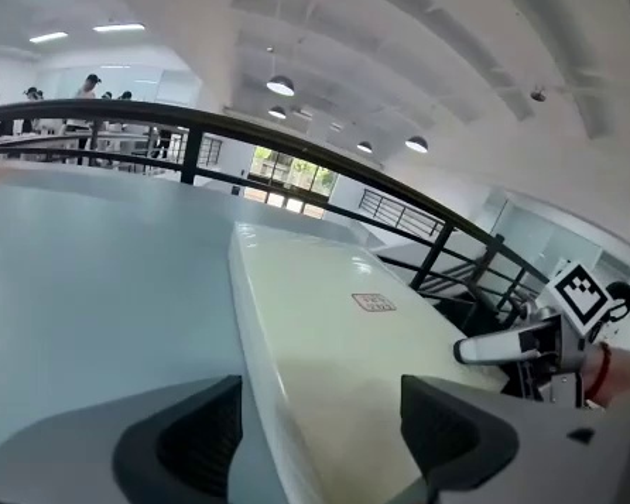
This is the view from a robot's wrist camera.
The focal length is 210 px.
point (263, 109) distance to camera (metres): 5.58
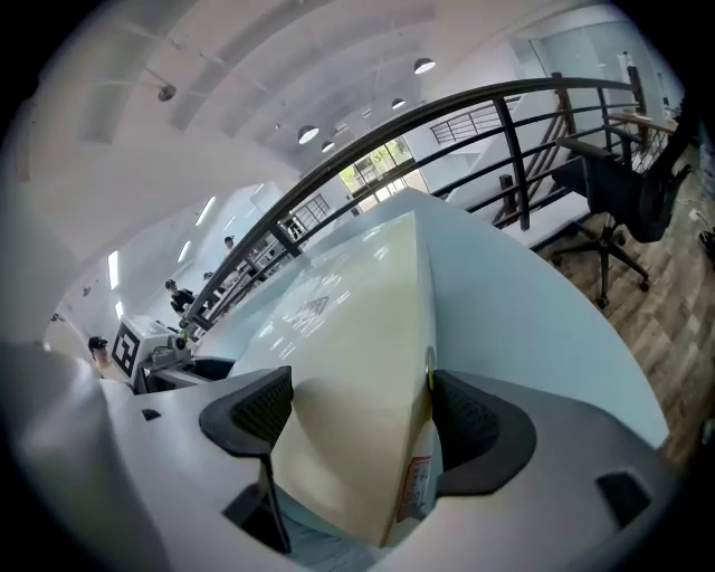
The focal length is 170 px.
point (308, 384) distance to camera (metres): 0.10
